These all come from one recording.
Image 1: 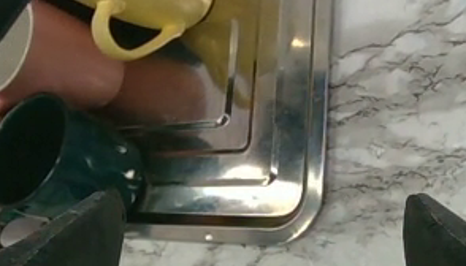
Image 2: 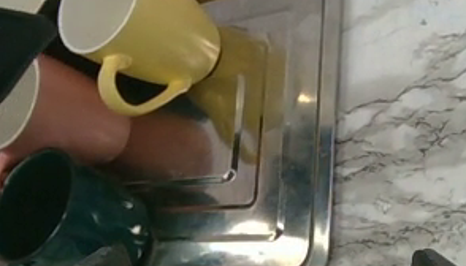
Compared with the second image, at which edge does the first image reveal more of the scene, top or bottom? bottom
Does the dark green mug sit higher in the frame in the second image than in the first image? no
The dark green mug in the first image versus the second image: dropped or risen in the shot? risen
